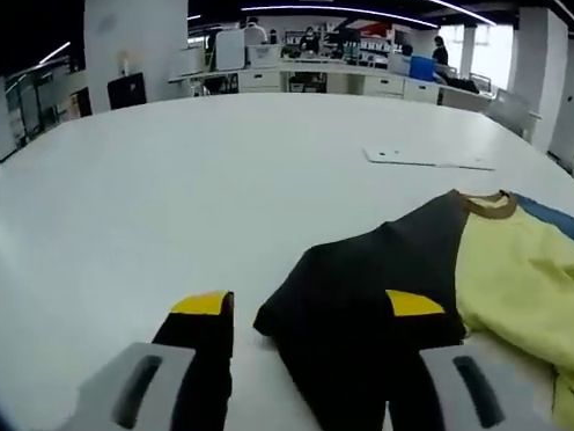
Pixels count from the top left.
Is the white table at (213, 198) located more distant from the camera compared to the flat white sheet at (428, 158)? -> No.
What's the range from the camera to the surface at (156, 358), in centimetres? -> 6.0 centimetres.
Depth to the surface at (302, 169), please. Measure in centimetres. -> 36.2 centimetres.
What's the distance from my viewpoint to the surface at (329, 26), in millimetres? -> 4540 millimetres.
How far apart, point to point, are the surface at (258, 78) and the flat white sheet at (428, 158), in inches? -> 78.6 inches.
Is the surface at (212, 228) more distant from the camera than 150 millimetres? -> Yes.
